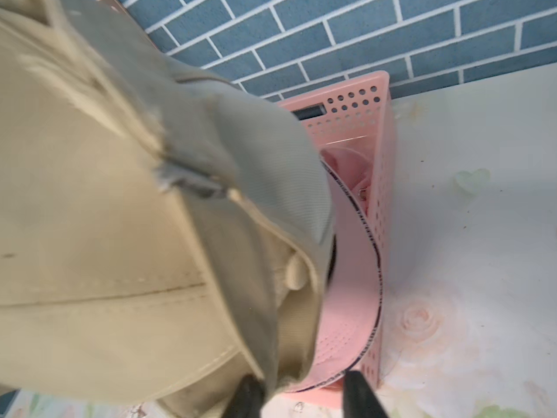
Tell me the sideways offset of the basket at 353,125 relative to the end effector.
Best guess: 0.083 meters to the right.
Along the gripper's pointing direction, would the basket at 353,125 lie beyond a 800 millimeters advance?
Nope
